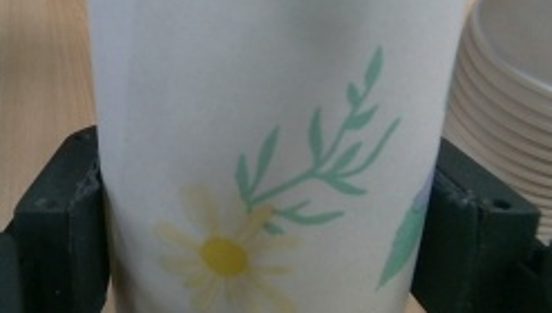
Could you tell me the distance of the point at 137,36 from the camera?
0.058m

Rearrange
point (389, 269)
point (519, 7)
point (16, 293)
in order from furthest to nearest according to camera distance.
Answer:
point (519, 7) > point (389, 269) > point (16, 293)

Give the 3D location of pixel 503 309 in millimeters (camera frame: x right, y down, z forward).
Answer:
(34, 23, 80)

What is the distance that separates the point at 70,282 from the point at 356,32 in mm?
52

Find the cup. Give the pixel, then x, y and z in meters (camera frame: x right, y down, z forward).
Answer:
(271, 117), at (-0.001, -0.005, 0.059)

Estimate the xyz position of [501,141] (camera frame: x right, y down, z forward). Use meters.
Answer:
(0.071, -0.005, 0.167)

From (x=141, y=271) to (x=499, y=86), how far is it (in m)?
0.129

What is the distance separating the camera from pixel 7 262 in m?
0.060

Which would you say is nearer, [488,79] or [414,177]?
[414,177]

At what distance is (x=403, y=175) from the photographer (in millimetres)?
70

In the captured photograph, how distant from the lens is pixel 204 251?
6.7cm

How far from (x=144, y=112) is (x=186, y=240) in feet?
0.061

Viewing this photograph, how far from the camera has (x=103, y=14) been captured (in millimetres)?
61

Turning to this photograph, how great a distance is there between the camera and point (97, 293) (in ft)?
0.255

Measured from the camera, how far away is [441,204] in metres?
0.082

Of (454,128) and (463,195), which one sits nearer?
(463,195)

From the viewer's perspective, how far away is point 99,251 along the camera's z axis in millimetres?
77

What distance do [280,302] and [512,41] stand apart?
0.118 meters
